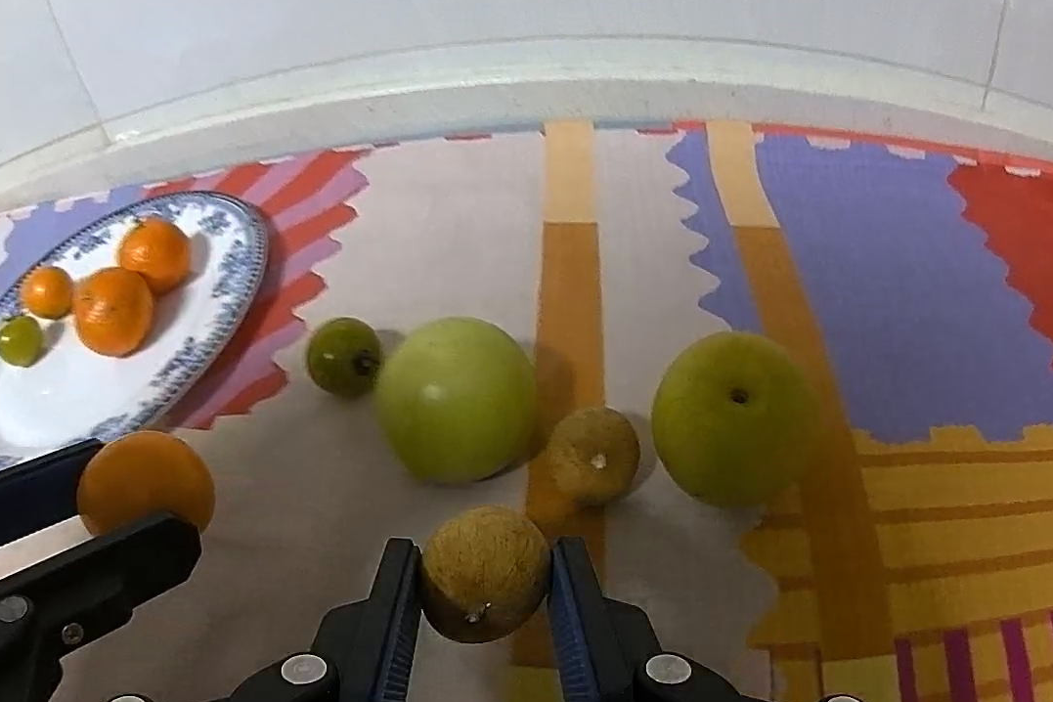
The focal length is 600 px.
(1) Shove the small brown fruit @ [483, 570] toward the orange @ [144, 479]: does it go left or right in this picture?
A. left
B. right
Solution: A
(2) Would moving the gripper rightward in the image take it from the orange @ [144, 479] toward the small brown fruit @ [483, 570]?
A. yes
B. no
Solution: A
